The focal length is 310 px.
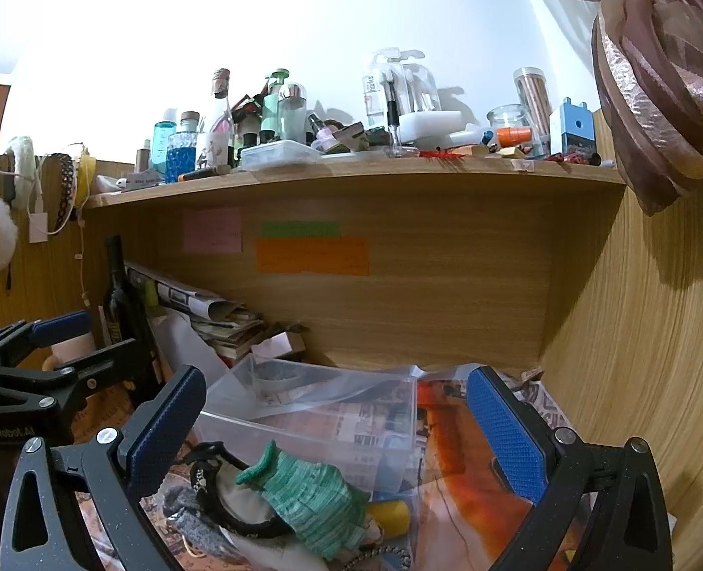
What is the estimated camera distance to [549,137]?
339mm

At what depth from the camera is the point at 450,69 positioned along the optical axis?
0.434m

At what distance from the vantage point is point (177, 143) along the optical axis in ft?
1.161

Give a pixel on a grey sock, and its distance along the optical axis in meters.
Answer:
(194, 523), 0.205 meters

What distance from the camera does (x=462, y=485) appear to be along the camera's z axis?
0.286 meters

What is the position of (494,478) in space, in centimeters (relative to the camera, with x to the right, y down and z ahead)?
(17.4, 23.0, 28.8)

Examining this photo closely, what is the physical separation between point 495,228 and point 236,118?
46.5cm

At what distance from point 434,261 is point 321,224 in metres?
0.201

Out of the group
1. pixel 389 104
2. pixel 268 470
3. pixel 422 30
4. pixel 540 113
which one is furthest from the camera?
pixel 422 30

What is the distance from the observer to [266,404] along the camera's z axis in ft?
1.491

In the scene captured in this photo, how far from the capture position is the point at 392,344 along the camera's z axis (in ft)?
1.755

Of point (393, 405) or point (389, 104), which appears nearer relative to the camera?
point (389, 104)

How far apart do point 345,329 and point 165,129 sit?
49.4 cm

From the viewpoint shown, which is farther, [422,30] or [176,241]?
[176,241]

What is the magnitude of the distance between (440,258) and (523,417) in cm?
43.4

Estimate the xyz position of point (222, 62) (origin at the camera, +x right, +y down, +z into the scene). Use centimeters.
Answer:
(-27.6, -48.9, 50.3)

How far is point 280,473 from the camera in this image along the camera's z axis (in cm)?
20.9

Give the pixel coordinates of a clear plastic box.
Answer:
(314,412)

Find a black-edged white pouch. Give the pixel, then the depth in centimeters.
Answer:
[244, 508], 19.7 centimeters

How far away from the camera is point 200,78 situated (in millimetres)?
518

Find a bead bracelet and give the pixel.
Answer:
(374,567)
